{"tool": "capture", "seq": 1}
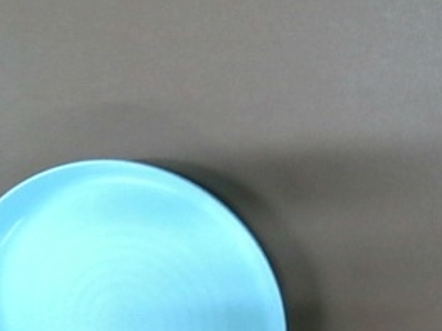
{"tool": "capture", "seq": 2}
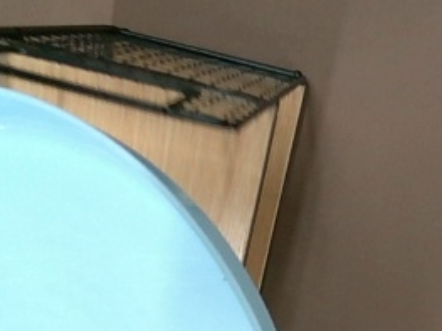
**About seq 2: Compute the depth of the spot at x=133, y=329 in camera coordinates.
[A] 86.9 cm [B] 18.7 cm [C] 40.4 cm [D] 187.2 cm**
B

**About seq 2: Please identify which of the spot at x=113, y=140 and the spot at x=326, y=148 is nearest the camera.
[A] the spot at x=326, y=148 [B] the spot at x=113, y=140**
B

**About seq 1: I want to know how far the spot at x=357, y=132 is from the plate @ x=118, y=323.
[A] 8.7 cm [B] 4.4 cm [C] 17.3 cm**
C

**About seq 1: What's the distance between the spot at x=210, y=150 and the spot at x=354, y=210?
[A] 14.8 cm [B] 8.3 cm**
B

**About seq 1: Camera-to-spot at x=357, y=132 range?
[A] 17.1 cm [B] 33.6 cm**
B

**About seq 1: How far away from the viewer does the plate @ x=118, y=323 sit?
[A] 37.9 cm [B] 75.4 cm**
A

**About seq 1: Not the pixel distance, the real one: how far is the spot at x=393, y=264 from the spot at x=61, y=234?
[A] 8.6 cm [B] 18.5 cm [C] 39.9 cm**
B

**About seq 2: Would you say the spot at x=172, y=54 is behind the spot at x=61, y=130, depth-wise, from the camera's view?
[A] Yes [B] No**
A

